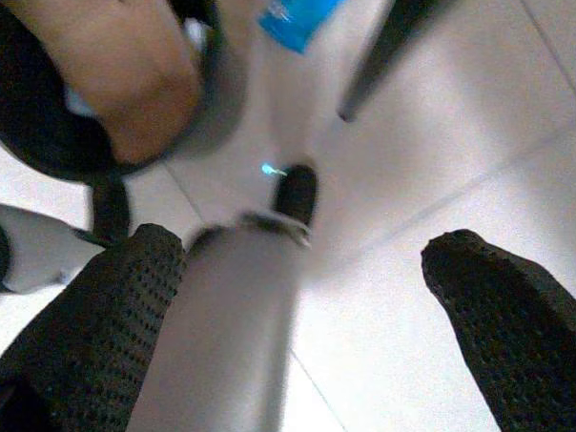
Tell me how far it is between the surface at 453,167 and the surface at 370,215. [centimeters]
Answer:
Straight line: 13.7 cm.
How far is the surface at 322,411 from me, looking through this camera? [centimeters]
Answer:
About 65.7 cm.
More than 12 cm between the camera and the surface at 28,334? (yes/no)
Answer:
no
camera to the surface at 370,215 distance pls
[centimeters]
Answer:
That's 58.7 cm.
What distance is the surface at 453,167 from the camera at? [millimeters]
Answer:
561 mm, roughly.
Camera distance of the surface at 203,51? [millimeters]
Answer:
386 mm.
